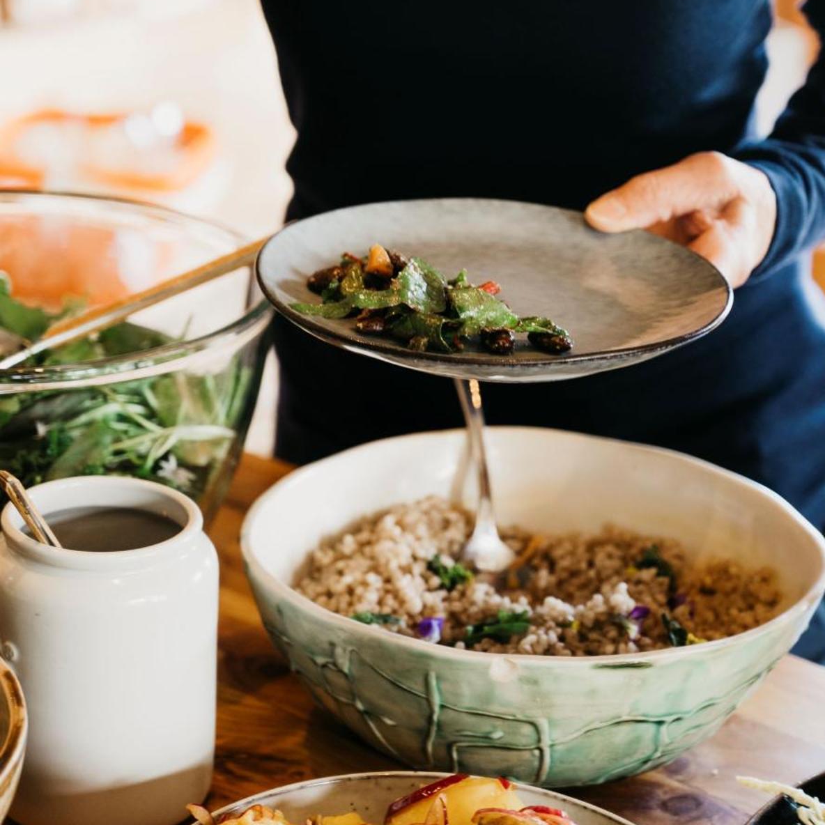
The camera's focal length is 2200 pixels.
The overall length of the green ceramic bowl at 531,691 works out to 0.279 m.
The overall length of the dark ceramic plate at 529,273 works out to 0.264 m.
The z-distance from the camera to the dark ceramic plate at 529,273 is 1.249 m.
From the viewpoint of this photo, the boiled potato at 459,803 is 0.997 m away.
